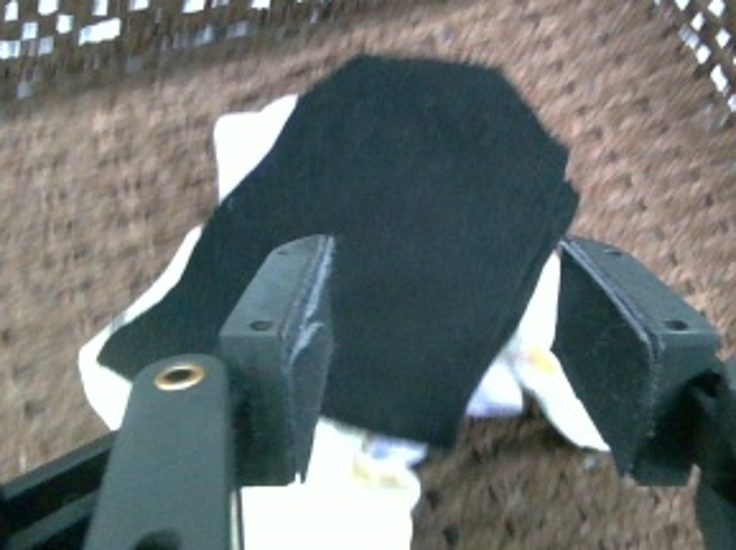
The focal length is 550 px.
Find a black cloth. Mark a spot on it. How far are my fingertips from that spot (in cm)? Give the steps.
Where the fingertips would meet: at (440, 281), depth ≈ 11.4 cm
Black cloth: at (413, 166), depth ≈ 15.4 cm
Ahead = object depth - fingertip depth = 15.4 - 11.4 = 4.0 cm
Right of the fingertips ≈ -0.4 cm
Down from the fingertips ≈ -2.9 cm
Distance = √(ahead² + right² + down²) = √(4.0² + (-0.4)² + (-2.9)²) = 5.0 cm
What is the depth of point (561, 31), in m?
0.238
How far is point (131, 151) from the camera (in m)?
0.192
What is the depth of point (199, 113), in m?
0.201
